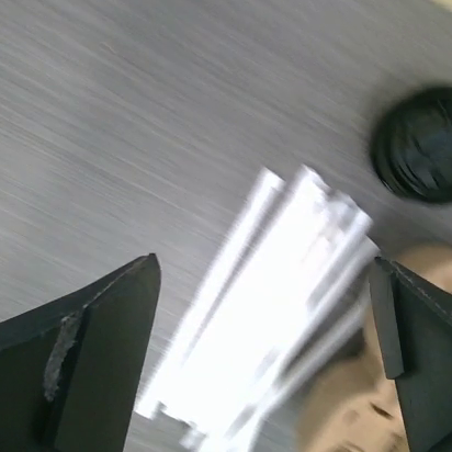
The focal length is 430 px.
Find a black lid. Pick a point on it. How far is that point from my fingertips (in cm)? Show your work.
Where the fingertips would meet: at (265, 268), depth: about 14.9 cm
Black lid: at (437, 143), depth: about 33.5 cm
Ahead = object depth - fingertip depth = 33.5 - 14.9 = 18.6 cm
Right of the fingertips: about 13.1 cm
Down from the fingertips: about -7.6 cm
Distance = sqrt(ahead^2 + right^2 + down^2) = sqrt(18.6^2 + 13.1^2 + (-7.6)^2) = 24.0 cm
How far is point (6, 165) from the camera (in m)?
0.340
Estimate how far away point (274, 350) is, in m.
0.375
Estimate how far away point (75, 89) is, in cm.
33.8
